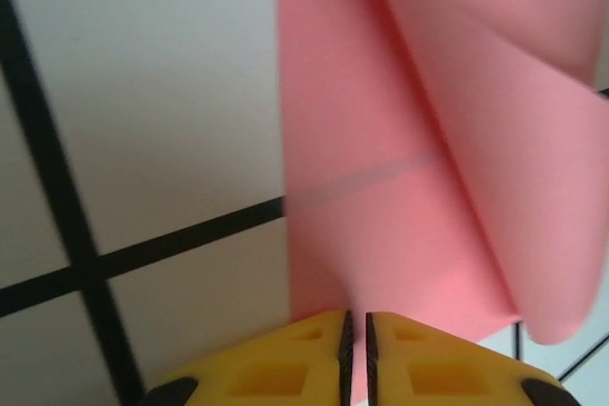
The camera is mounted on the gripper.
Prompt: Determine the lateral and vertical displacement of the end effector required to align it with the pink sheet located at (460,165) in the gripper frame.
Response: 0.023 meters right, 0.028 meters up

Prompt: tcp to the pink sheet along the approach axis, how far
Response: 0.023 meters

